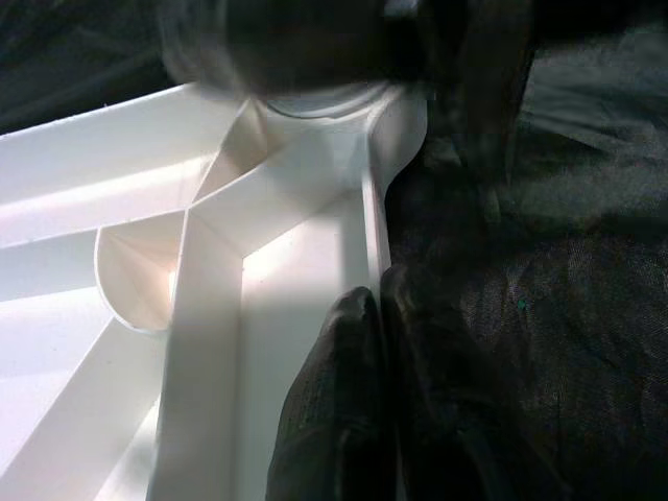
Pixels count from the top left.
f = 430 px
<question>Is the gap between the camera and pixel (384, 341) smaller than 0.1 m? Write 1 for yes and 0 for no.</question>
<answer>1</answer>
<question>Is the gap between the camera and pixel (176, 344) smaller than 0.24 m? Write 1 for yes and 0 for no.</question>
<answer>1</answer>
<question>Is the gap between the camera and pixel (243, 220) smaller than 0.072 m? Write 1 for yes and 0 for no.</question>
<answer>0</answer>
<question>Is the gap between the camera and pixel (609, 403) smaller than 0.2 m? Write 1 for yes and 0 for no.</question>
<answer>1</answer>
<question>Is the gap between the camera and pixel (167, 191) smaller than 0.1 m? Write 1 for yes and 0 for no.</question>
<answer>0</answer>
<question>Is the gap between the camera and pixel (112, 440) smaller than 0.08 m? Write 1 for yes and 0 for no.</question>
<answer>0</answer>
